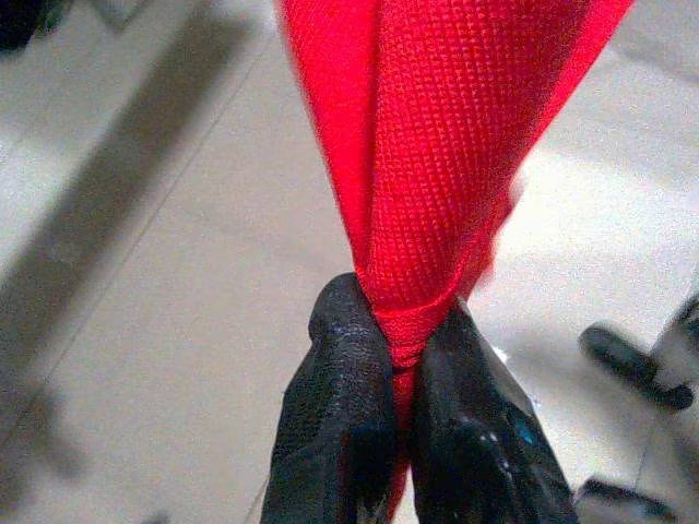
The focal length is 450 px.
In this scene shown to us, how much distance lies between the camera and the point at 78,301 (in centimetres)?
97.6

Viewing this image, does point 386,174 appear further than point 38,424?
No

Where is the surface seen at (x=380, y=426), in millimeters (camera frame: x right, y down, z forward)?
(4, 22, 60)

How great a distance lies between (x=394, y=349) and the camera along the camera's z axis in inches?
2.73

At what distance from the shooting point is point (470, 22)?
0.051 m

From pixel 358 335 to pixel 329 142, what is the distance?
0.029 meters

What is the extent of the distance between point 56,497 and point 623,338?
1.095m

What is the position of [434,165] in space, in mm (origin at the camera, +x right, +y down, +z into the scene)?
(10, -13, 56)

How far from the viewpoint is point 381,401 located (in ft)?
0.204

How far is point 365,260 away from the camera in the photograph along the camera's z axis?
0.068 meters

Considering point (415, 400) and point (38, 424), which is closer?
point (415, 400)

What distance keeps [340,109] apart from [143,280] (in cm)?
101.5

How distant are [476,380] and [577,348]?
0.828 metres

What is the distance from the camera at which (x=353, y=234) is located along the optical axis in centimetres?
6.7

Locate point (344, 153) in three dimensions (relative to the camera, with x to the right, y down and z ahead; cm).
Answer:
(-0.1, -1.6, 6.2)

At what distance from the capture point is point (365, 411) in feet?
0.197

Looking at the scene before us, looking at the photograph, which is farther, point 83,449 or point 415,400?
point 83,449

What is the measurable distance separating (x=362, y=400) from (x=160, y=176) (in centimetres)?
111.3

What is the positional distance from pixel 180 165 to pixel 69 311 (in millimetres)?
411

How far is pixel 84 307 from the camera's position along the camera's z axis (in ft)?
3.179

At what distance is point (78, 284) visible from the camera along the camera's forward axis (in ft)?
3.249
